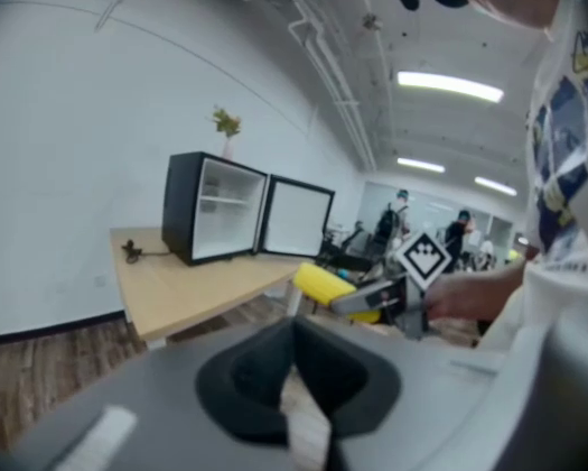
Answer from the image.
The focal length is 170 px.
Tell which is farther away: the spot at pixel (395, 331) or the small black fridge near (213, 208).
the spot at pixel (395, 331)
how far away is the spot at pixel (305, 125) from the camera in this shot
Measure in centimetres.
230.3 cm
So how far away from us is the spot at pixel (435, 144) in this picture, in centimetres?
352.1 cm
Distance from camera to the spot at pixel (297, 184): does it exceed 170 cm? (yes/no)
no
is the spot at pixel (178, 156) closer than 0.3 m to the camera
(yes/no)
no
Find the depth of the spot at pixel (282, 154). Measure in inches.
81.2 in
